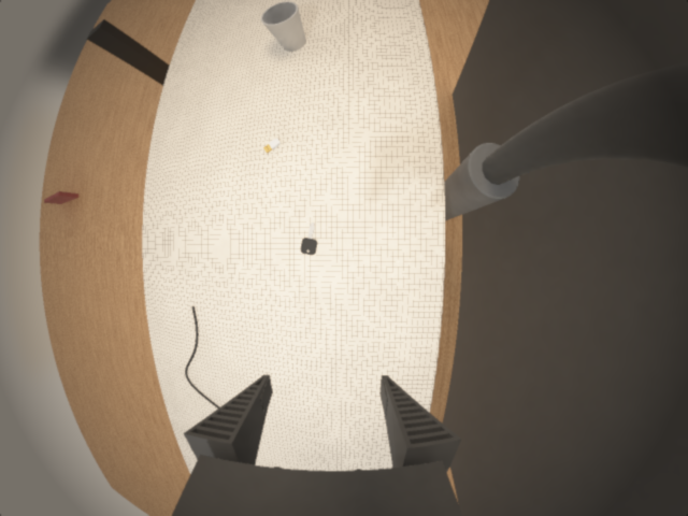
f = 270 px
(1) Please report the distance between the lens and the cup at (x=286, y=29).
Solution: 328 mm
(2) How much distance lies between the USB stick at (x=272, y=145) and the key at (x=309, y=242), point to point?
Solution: 175 mm
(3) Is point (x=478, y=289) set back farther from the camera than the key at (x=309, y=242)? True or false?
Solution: true
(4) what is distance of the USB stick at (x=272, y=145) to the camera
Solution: 406 mm
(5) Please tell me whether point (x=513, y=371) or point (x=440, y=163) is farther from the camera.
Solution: point (x=513, y=371)
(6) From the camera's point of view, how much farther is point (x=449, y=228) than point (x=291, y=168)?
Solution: 840 mm
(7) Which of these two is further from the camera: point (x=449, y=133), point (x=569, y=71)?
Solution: point (x=449, y=133)
